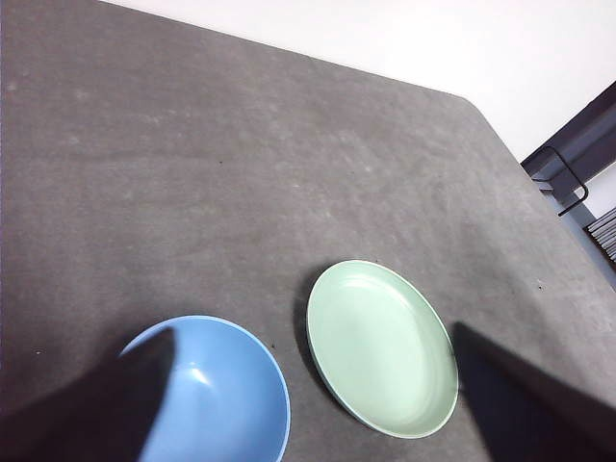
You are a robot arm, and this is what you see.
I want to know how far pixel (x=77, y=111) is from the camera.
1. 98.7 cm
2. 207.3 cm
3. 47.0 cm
3.
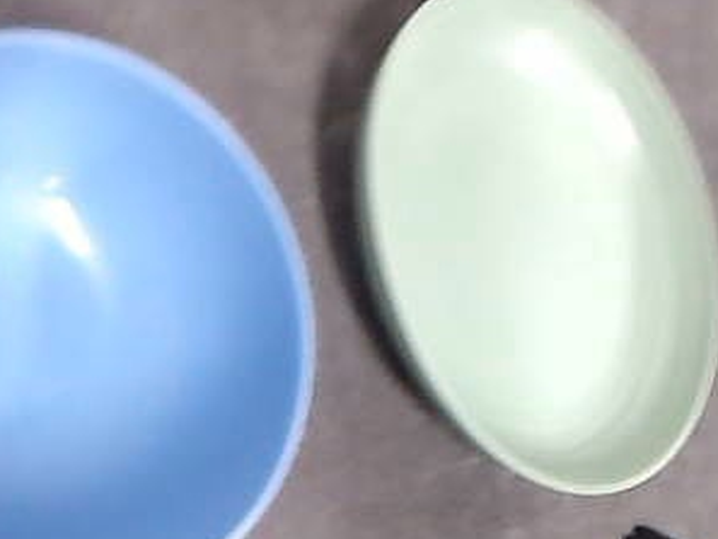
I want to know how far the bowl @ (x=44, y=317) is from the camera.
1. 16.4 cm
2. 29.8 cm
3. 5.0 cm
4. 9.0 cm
2.
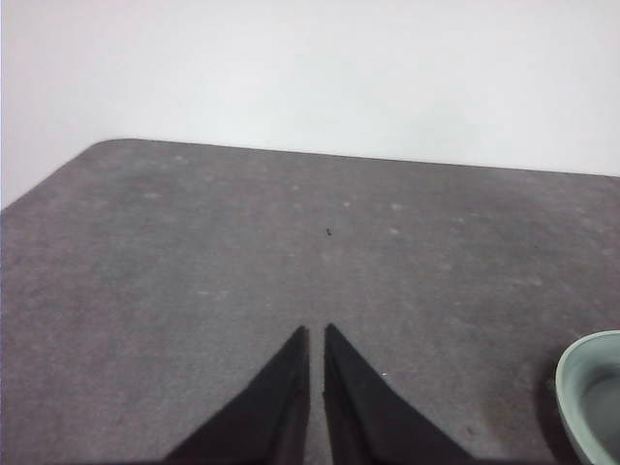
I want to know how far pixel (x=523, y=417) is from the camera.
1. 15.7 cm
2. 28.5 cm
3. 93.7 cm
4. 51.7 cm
2.
